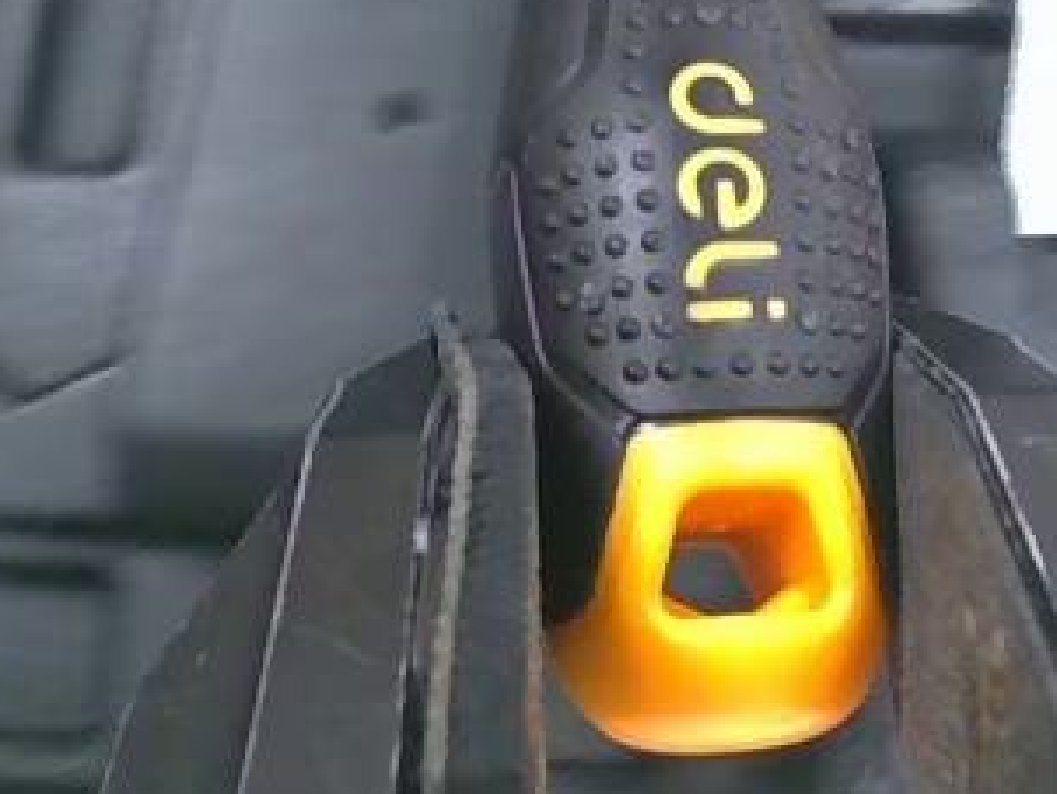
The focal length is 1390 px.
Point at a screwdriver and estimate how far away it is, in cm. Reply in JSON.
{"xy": [691, 232], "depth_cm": 8.5}
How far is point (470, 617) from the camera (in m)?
0.066
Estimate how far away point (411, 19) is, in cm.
13.1
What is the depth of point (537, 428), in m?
0.086
